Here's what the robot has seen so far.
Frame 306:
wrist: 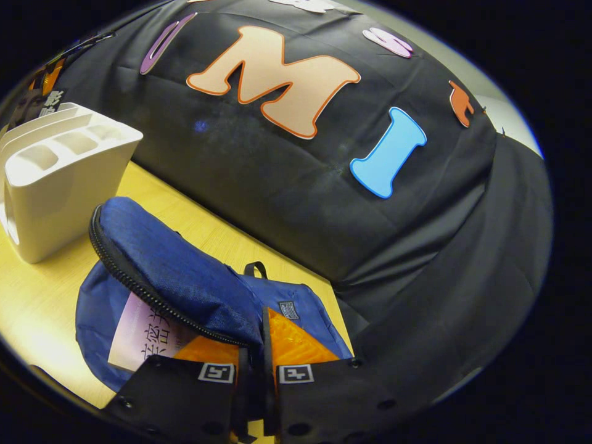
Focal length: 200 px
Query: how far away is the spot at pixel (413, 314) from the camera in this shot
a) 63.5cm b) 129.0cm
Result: a
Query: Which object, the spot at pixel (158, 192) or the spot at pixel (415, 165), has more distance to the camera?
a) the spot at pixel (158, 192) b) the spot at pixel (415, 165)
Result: b
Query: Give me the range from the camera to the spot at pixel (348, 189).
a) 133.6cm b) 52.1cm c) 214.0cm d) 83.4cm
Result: b
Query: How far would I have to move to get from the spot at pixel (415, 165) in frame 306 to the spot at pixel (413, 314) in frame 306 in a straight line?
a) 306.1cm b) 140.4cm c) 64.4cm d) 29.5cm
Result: c
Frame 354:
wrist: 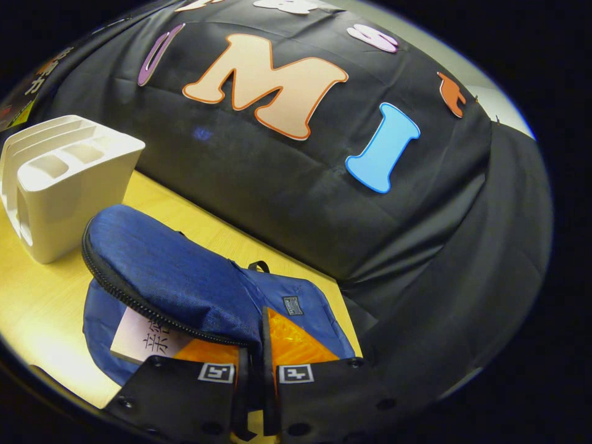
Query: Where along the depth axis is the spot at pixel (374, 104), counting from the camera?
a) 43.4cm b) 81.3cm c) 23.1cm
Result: a
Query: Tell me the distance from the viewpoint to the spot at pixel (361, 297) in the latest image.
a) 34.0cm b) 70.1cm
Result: b
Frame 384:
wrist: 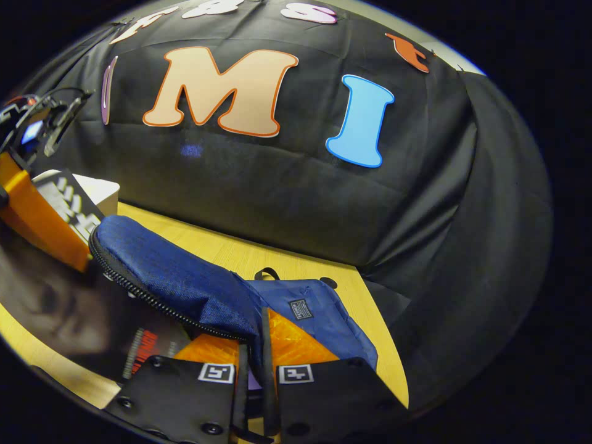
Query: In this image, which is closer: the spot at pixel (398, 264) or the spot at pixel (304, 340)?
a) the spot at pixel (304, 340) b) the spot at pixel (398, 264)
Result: a
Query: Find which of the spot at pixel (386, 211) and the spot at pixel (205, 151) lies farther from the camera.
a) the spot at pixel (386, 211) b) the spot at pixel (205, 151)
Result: a
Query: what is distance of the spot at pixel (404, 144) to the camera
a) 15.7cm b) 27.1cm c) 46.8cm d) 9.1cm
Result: c
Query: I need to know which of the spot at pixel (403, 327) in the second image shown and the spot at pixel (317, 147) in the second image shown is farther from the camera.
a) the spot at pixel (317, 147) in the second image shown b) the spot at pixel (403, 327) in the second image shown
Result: b
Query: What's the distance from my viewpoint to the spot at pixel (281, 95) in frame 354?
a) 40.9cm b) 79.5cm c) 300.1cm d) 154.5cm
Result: a
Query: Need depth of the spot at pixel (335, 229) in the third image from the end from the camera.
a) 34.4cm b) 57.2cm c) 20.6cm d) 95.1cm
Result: b
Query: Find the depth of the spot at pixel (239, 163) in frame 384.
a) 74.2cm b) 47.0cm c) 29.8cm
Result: b
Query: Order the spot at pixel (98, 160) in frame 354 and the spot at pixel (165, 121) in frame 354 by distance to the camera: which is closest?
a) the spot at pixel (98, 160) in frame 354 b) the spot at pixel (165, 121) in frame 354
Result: a
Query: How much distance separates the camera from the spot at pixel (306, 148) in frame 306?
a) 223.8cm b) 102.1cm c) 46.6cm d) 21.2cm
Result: c
